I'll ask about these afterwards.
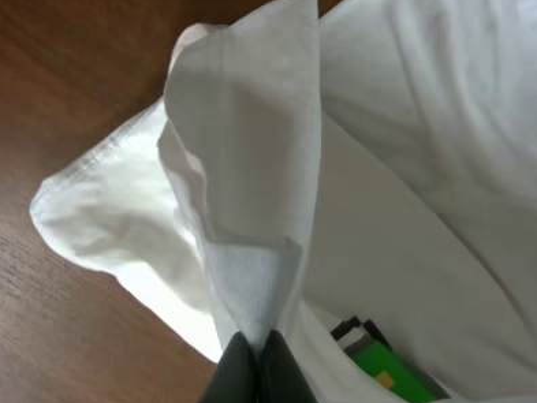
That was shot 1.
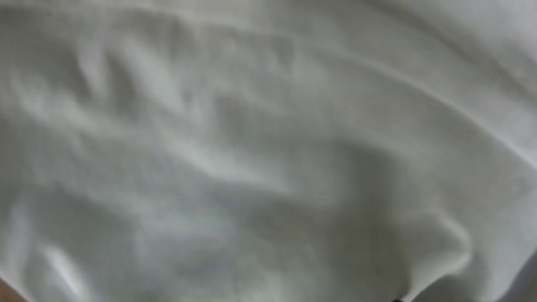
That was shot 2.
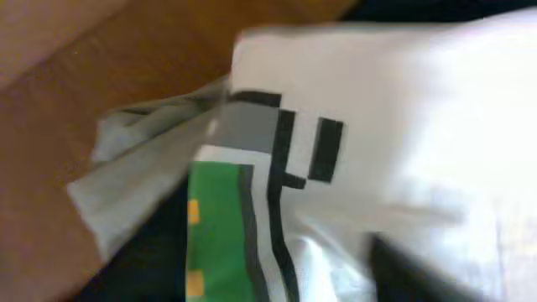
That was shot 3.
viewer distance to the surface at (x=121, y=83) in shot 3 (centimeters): 21.0
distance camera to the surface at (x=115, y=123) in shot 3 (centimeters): 18.8
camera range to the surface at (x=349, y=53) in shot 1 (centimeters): 25.0
